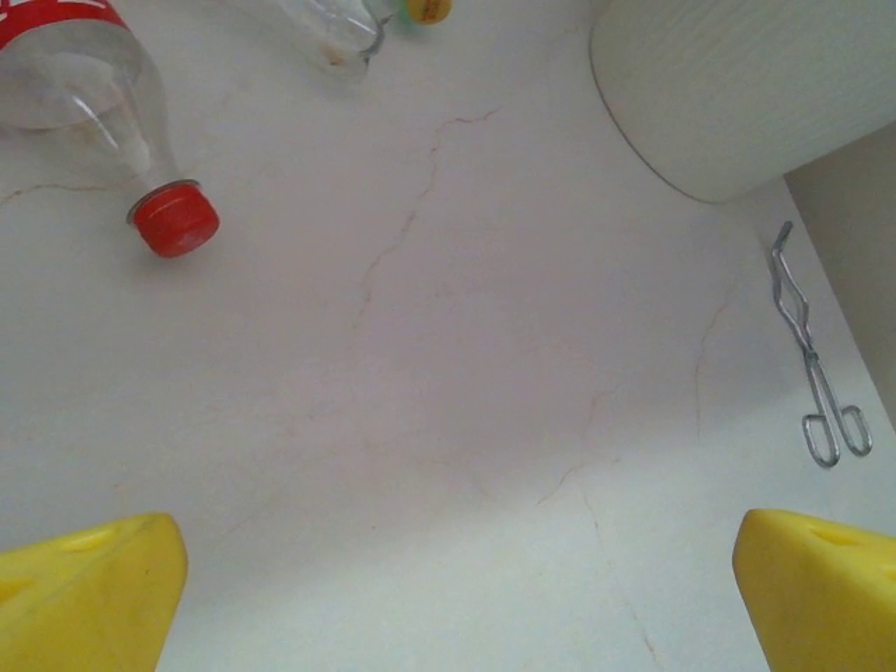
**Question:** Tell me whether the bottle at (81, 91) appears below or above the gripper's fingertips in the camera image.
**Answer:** above

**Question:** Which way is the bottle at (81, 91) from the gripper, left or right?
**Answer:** left

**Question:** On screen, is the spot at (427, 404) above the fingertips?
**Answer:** yes

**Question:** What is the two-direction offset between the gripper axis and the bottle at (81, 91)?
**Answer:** left by 141 millimetres and up by 66 millimetres

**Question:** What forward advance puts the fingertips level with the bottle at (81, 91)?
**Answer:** approx. 154 millimetres

